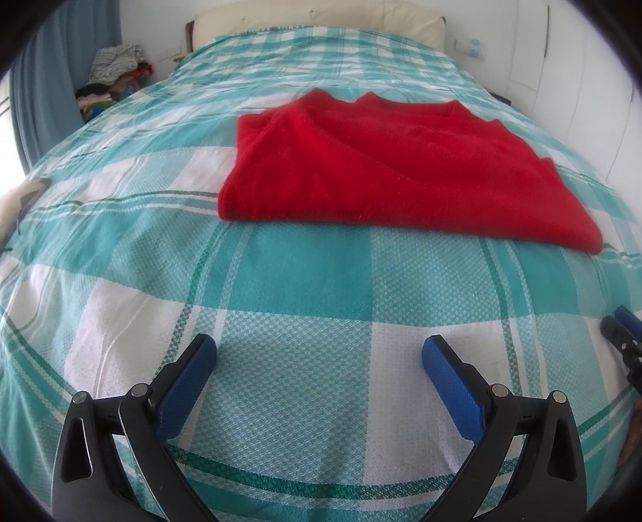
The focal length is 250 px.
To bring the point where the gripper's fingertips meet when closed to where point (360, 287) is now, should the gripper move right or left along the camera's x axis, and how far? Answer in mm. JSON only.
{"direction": "right", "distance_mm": 21}

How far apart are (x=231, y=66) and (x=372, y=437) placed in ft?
4.237

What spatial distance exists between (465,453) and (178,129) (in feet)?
1.342

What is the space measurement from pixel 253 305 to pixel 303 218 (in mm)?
63

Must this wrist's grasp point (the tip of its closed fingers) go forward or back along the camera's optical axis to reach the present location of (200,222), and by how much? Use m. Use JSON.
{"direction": "forward", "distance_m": 0.024}

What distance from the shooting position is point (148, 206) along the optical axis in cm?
16.5

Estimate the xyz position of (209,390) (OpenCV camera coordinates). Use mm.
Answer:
(-46, 53, 89)

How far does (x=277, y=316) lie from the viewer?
4.40 inches

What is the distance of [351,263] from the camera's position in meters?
0.130

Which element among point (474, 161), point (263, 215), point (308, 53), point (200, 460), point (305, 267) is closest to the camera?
point (200, 460)

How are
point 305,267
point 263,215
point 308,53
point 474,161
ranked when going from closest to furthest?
point 305,267 → point 263,215 → point 474,161 → point 308,53

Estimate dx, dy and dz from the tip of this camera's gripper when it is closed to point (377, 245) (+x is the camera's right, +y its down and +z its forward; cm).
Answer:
(3.4, -4.7, 0.7)

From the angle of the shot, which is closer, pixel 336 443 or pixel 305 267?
pixel 336 443

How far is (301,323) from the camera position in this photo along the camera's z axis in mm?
110

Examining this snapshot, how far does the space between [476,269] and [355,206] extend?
0.083 m

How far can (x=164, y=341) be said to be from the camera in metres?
0.098

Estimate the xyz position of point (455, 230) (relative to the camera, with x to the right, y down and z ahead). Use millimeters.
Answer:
(90, -23, 143)

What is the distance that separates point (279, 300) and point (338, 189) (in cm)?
7.8

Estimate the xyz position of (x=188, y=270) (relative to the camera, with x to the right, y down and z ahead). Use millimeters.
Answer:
(-74, 2, 128)

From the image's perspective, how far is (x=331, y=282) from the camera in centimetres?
12.4

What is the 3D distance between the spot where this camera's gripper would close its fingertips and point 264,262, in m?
0.047

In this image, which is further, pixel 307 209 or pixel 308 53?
pixel 308 53

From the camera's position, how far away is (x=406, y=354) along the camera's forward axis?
0.098 metres

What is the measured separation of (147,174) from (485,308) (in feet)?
1.006

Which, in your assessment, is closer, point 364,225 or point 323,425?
point 323,425

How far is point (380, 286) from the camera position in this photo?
0.396ft

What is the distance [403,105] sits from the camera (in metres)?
0.280
